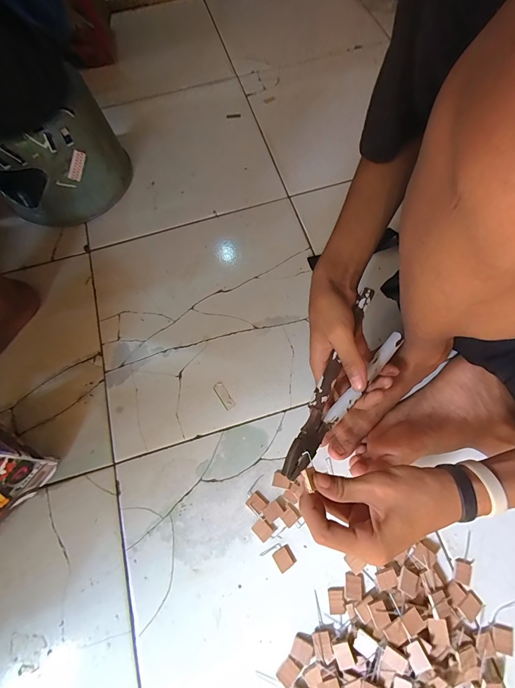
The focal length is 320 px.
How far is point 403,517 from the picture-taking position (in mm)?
261

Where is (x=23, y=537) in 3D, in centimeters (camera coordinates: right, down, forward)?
(-31.7, 26.4, 44.3)

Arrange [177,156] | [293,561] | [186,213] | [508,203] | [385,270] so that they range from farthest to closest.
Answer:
[177,156] → [186,213] → [385,270] → [293,561] → [508,203]

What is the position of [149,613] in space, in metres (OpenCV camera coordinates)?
(-0.134, 0.335, 0.398)

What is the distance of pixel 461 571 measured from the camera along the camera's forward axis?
39.1 centimetres

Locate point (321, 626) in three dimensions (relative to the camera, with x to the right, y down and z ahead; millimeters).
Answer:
(77, 340, 379)

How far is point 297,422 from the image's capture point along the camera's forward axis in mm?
477

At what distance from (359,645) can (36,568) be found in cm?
41.6

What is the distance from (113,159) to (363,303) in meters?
0.57

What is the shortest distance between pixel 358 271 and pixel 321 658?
0.45 metres

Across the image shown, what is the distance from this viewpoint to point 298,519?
1.391ft

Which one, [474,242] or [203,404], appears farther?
[203,404]

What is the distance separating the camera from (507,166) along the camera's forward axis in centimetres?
9.3

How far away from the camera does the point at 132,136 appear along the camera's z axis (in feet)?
2.46

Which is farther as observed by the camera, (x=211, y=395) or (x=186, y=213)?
(x=186, y=213)

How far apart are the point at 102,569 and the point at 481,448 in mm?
516

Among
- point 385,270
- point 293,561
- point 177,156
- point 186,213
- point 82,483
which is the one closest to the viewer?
point 293,561

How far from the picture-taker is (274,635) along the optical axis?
381 millimetres

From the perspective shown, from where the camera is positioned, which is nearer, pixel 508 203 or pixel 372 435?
pixel 508 203

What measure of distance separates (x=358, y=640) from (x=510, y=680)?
0.18 metres

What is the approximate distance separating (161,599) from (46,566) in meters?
0.16

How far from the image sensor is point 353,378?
0.33m

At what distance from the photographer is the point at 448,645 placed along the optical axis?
0.35 meters
